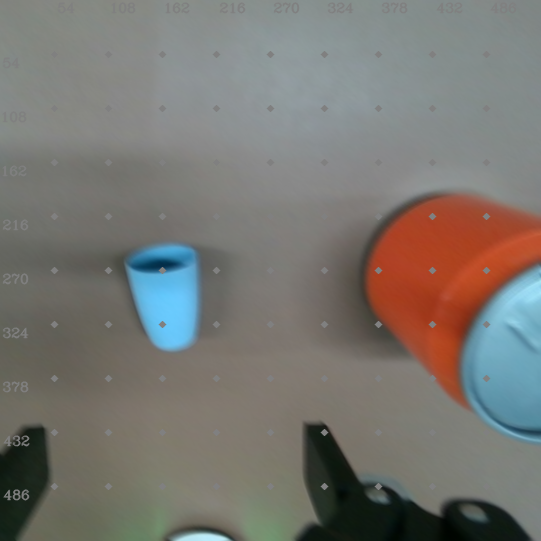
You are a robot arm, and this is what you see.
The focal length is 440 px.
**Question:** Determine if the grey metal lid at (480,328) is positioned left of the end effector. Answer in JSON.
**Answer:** {"value": false}

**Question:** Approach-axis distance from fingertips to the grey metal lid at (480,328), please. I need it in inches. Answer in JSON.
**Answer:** {"value_in": 6.3}

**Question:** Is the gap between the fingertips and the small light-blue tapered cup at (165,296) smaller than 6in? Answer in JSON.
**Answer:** {"value": false}

